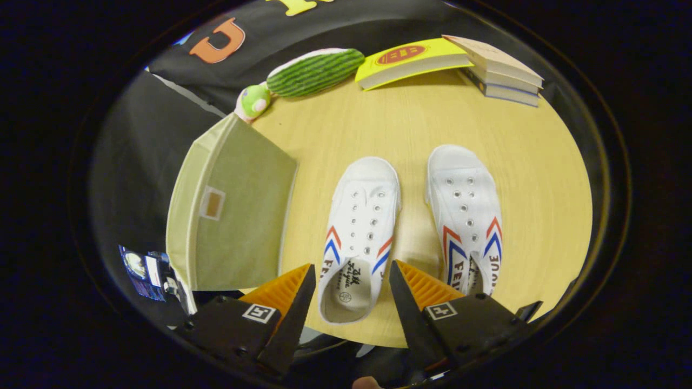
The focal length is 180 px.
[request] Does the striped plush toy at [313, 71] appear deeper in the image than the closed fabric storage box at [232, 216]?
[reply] yes
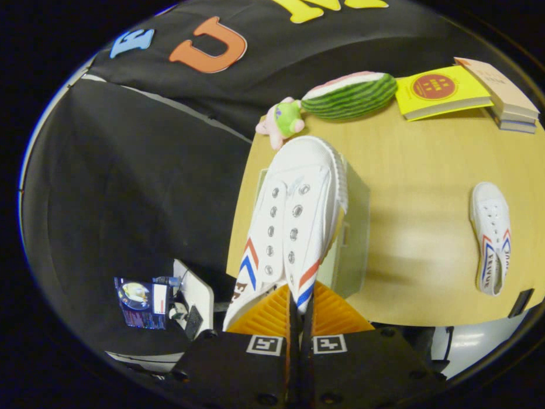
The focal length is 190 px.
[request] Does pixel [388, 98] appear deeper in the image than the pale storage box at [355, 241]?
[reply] yes
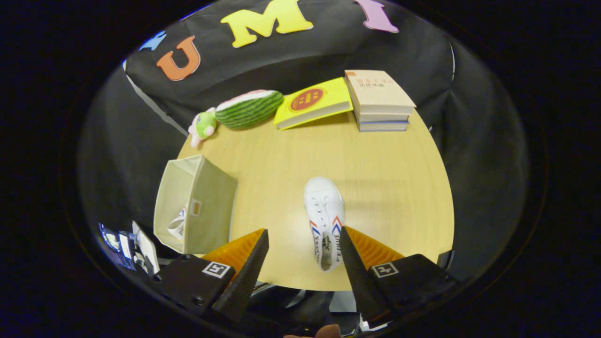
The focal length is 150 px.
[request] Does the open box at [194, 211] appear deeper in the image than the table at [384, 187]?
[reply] no
